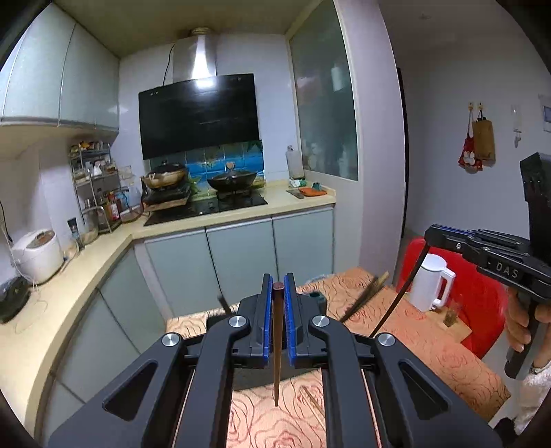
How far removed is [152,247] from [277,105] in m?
1.340

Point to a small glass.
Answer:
[451,313]

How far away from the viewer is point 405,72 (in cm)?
150.7

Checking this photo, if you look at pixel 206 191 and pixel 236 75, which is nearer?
pixel 236 75

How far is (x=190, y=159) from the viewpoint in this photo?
143.4 cm

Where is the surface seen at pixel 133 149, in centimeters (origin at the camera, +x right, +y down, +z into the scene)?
(-107.3, -60.5, 127.2)

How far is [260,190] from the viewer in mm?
1557

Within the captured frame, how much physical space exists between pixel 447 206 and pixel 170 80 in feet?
8.845

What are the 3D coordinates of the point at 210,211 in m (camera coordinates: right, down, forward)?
(-0.369, -0.101, 1.180)

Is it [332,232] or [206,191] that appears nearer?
[332,232]

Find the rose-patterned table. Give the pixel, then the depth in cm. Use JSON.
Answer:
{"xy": [430, 348], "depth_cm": 33.6}

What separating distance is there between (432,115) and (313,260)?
188.2 centimetres

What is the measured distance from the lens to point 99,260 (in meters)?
0.680

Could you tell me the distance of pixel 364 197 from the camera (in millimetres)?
952

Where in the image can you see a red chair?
(481, 304)

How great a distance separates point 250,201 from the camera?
50.70 inches

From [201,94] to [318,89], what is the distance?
2.571ft

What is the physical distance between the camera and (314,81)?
3.638 ft

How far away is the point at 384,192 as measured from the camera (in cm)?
97.2

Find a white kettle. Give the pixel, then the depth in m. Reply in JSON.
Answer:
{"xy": [430, 283], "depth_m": 0.663}

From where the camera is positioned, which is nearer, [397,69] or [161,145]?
[161,145]

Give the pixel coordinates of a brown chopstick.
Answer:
[277, 344]
